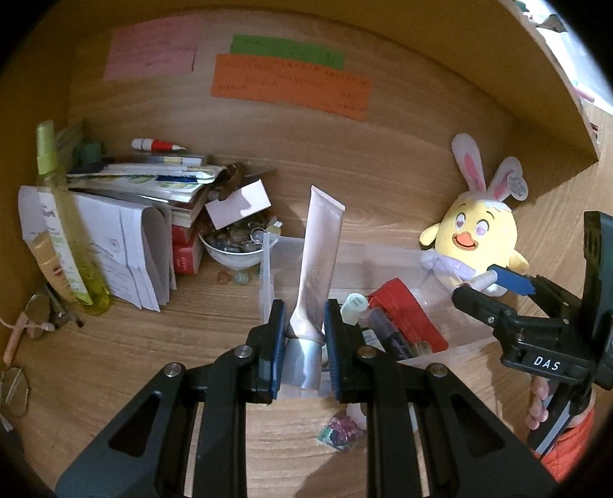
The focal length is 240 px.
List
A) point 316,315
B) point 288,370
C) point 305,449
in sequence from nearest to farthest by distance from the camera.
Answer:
point 288,370 → point 316,315 → point 305,449

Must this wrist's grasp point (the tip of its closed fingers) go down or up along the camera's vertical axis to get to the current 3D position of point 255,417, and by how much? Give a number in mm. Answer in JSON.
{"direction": "down", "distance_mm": 115}

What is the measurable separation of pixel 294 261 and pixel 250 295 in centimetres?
7.0

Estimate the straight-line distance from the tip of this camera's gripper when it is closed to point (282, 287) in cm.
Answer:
17.3

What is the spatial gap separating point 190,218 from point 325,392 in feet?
0.710

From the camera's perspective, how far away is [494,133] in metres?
0.302

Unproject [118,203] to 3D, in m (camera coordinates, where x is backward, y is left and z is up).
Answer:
(-0.149, 0.159, 0.037)

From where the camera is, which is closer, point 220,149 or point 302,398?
point 302,398

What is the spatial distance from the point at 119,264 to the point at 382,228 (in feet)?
1.304

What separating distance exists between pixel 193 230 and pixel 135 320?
13.0 cm

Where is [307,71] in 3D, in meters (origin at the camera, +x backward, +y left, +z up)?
(-0.238, -0.002, 0.223)

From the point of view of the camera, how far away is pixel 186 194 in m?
0.185

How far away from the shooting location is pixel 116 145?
0.774ft

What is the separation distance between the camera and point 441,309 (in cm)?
29.9

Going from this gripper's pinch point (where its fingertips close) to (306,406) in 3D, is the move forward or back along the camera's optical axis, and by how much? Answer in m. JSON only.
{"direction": "forward", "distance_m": 0.053}

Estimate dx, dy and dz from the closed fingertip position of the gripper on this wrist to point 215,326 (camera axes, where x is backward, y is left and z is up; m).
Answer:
(-0.103, 0.100, -0.051)

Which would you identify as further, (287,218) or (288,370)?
(287,218)

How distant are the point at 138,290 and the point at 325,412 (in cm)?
22.6

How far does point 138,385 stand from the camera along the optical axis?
152mm

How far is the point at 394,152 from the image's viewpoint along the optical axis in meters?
0.323

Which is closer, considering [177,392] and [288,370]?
[177,392]

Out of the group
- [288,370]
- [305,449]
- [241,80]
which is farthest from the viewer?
[241,80]

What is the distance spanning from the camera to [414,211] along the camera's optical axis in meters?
0.394

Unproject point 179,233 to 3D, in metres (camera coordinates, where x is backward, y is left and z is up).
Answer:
(-0.231, 0.139, 0.015)

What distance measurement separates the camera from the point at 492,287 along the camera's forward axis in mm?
268

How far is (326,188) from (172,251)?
0.232m

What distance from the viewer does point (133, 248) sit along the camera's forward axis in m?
0.169
